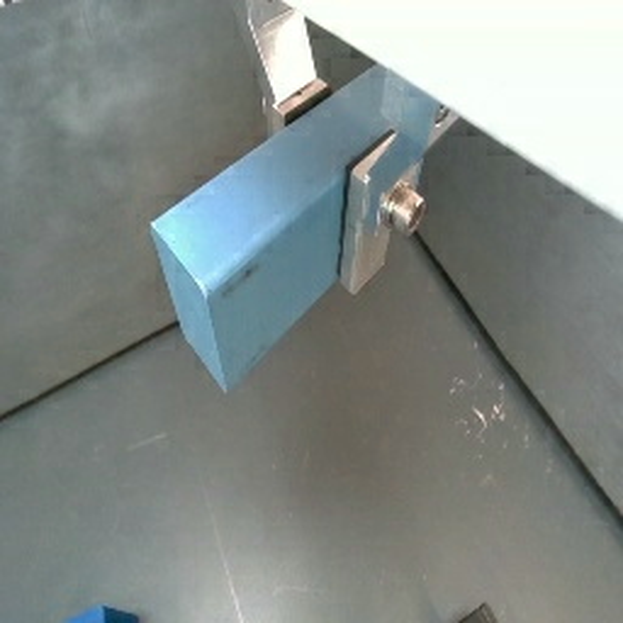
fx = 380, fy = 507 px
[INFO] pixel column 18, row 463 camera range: 29.1 cm
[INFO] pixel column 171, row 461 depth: 28.9 cm
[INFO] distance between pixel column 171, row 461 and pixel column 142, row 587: 6.5 cm
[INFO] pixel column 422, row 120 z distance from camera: 13.7 cm
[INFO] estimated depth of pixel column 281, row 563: 25.7 cm
